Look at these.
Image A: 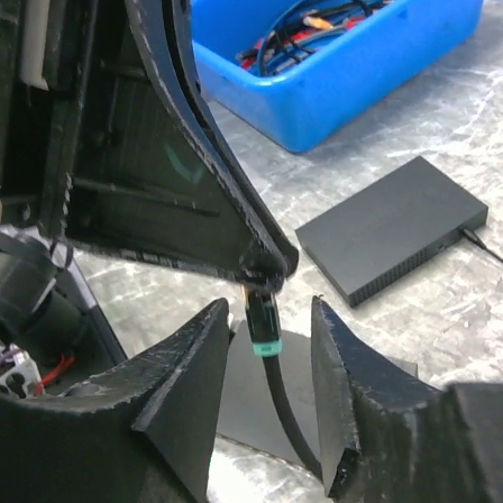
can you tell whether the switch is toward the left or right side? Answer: right
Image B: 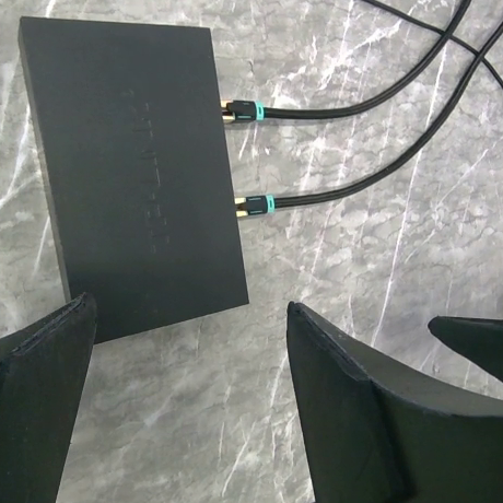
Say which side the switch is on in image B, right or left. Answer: left
